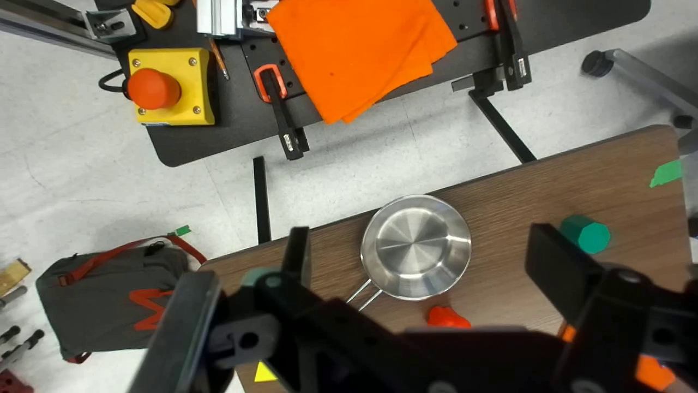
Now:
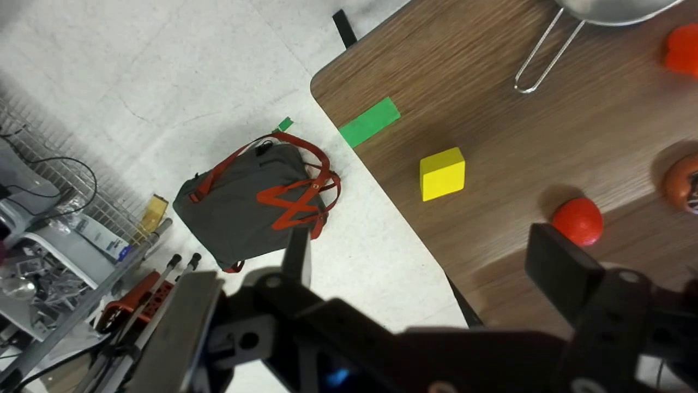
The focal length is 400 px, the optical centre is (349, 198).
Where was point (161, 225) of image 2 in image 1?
[12, 293]
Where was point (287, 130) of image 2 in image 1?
[182, 236]
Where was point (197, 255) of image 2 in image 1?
[40, 333]
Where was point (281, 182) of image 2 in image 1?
[159, 286]
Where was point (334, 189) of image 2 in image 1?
hidden
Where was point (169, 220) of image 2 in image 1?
[23, 289]
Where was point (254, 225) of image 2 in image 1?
[116, 320]
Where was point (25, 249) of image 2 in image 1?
out of view
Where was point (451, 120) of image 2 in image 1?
hidden
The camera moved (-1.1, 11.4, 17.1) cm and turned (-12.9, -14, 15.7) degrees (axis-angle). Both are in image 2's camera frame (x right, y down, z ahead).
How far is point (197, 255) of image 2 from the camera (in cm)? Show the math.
Same point in image 1: (40, 333)
Lens distortion: small
Without the rotation = (40, 333) rotated by (12.9, 14, -15.7) degrees = (212, 280)
Disparity in y = 280 - 255 = 25 px
Pixels from centre = 280 - 198 = 82 px
Depth = (focal length * move down - pixels from centre * move ahead) / disparity = (400 * 11.4 - 82 * 17.1) / 25 = (4560 - 1402.2) / 25 = 3157.8 / 25 = 126.3 cm
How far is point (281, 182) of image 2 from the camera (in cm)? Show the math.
Same point in image 1: (159, 286)
Lens distortion: small
Without the rotation = (159, 286) rotated by (12.9, 14, -15.7) degrees = (287, 223)
Disparity in y = 223 - 182 = 41 px
Pixels from centre = 223 - 198 = 25 px
Depth = (focal length * move down - pixels from centre * move ahead) / disparity = (400 * 11.4 - 25 * 17.1) / 41 = (4560 - 427.5) / 41 = 4132.5 / 41 = 100.8 cm
